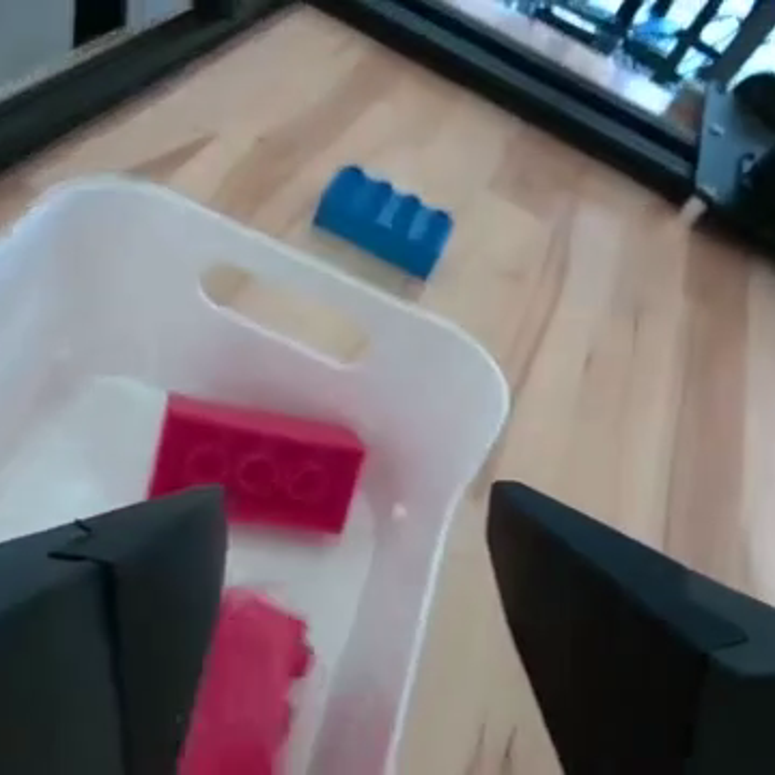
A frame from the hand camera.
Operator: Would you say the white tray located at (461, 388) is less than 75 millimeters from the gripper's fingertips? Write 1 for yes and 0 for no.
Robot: 0
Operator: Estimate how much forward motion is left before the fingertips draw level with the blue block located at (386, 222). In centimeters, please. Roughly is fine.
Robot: Looks like 26 centimeters.
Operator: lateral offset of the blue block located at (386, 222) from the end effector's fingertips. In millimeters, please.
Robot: Probably 33 millimeters right.
